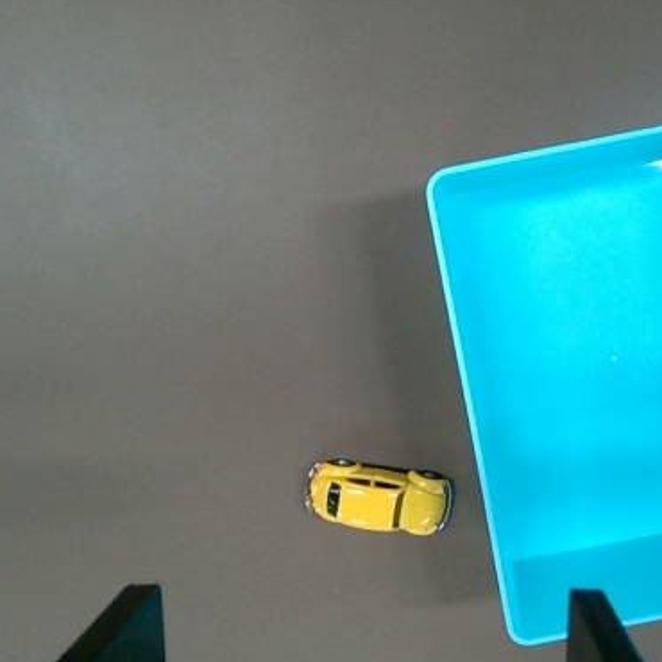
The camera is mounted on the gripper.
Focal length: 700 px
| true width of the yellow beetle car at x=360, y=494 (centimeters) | 4.9 |
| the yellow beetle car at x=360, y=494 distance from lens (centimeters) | 51.7 |
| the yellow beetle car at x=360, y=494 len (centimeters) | 11.1 |
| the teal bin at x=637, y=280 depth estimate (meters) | 0.515 |
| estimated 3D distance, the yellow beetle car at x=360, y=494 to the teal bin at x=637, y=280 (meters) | 0.261 |
